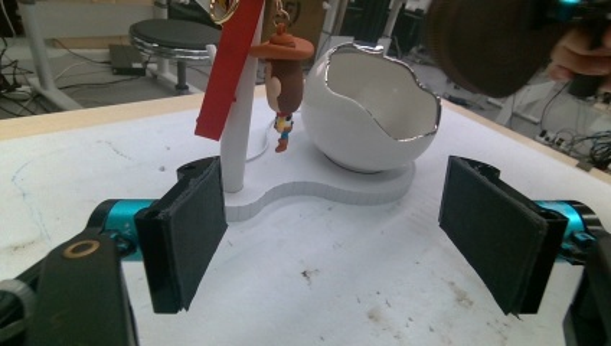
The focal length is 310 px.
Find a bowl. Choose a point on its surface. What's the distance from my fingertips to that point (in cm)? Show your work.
Where the fingertips would meet: pixel (334, 190), depth ~ 11.2 cm
Bowl: pixel (368, 114), depth ~ 24.7 cm
Ahead = object depth - fingertip depth = 24.7 - 11.2 = 13.5 cm
Right of the fingertips ~ 4.0 cm
Down from the fingertips ~ -5.2 cm
Distance = sqrt(ahead**2 + right**2 + down**2) = sqrt(13.5**2 + 4.0**2 + (-5.2)**2) = 15.0 cm
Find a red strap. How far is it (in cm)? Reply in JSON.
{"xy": [226, 71], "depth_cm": 18.0}
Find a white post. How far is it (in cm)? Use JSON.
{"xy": [237, 144], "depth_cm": 22.5}
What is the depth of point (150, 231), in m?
0.066
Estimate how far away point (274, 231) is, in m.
0.240
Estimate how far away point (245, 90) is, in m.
0.203
